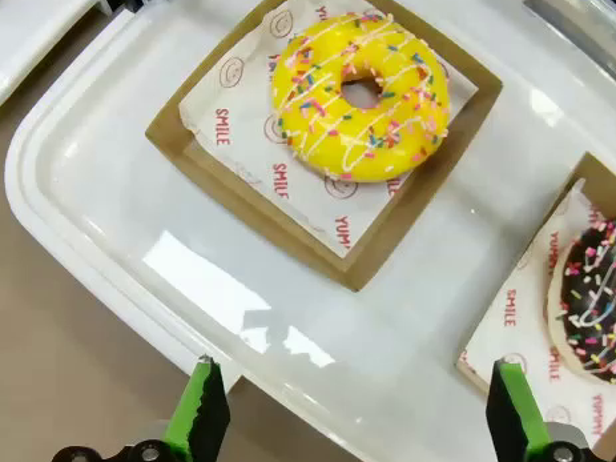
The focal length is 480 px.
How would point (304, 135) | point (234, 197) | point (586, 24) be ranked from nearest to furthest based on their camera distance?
point (304, 135) < point (234, 197) < point (586, 24)

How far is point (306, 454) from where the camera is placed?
234 mm

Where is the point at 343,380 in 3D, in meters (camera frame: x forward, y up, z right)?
(0.237, -0.076, 0.018)

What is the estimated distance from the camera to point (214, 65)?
9.41 inches

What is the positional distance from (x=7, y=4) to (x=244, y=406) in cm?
30.3

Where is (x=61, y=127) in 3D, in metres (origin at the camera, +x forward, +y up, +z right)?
(0.238, 0.057, -0.136)

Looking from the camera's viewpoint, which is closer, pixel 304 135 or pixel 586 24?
pixel 304 135

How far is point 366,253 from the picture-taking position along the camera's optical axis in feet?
0.802

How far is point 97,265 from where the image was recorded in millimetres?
223

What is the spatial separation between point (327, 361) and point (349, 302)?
0.032 metres

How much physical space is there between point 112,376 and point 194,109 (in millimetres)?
148

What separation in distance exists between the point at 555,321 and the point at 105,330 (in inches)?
9.38

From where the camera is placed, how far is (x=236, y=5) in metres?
0.271

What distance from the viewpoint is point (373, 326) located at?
24.3cm

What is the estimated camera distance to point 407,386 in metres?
0.238

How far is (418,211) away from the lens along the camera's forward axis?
0.759ft

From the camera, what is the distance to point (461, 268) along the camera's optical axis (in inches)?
9.89

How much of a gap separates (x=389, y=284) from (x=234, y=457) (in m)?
0.122

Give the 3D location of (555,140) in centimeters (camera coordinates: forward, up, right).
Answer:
(26.8, 5.6, 15.2)

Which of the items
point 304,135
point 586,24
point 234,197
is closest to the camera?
point 304,135

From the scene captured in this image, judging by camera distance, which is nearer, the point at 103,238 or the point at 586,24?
the point at 103,238

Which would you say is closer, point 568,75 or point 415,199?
point 415,199

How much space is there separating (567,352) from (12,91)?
34.6 centimetres
